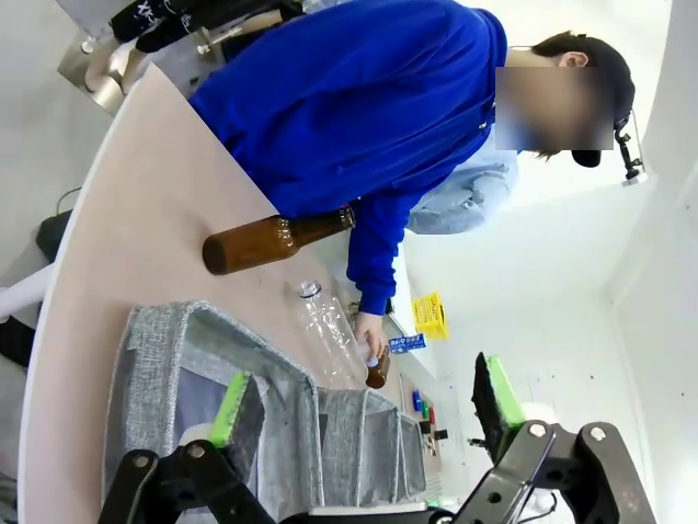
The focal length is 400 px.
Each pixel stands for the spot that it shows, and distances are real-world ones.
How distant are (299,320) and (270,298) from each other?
0.330ft

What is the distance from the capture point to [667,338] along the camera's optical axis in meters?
2.223

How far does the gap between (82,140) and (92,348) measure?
4.328 feet

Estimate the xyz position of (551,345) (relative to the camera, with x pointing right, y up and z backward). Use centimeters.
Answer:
(195.4, -80.1, -341.3)

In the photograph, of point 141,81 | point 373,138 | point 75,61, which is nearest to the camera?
point 141,81

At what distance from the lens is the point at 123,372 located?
0.291m

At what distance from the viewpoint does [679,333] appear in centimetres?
202.9

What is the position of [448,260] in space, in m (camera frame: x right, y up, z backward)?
(0.736, 0.013, -2.861)

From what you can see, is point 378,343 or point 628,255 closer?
point 378,343

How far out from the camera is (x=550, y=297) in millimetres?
3455

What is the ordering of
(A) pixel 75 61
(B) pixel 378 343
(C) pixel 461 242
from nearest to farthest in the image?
1. (B) pixel 378 343
2. (A) pixel 75 61
3. (C) pixel 461 242

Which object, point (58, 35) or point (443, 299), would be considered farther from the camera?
point (443, 299)

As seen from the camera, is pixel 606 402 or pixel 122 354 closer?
pixel 122 354

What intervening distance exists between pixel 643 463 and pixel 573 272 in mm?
1987

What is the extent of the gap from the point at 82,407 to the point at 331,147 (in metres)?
0.521

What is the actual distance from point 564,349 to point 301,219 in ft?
12.126

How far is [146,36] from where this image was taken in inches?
46.51

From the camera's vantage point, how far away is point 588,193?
7.158ft

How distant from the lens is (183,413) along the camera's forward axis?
36.1 cm

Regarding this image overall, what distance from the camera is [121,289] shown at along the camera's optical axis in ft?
1.085

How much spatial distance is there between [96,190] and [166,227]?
0.338ft

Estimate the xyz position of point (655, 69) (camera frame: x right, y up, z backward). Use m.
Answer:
(1.711, 1.086, -1.530)

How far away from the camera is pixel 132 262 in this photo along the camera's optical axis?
352 millimetres
